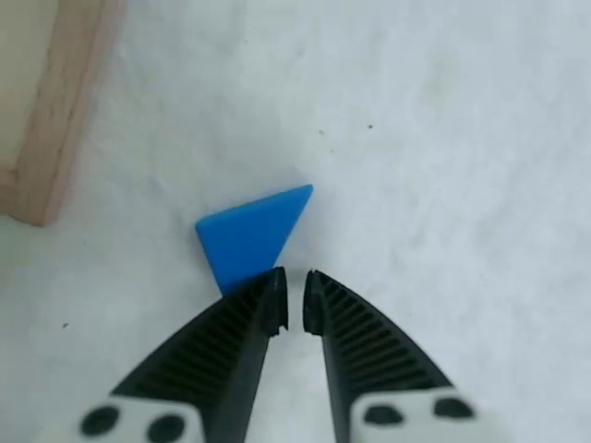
Looking at the small blue triangle at pixel <250, 238> and the point at <430, 371>, what sits nearer the lens is the point at <430, 371>.
Looking at the point at <78, 83> and the point at <352, 425>, what sits nearer the lens is the point at <352, 425>.
Measured in 3D, the distance from the point at <78, 83> to the small blue triangle at pixel <250, 238> is 60 mm.
The point at <110, 250> lies at roughly 123 mm from the camera.
The range from the camera to the point at <139, 221> is 120 mm.
Taking depth into account, the point at <352, 425> and the point at <357, 186> are 65 mm apart.
As the crow flies, the point at <139, 221> to the point at <430, 371> is 87 mm.
Along the camera's viewing axis, the point at <251, 174> is 117 mm out.
